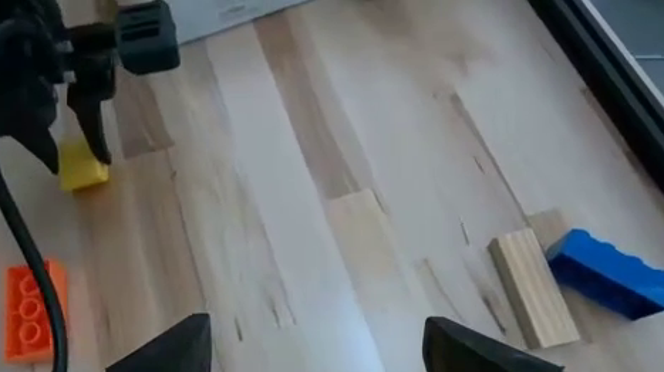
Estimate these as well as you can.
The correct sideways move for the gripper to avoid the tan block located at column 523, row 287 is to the left.
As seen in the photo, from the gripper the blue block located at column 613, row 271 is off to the right.
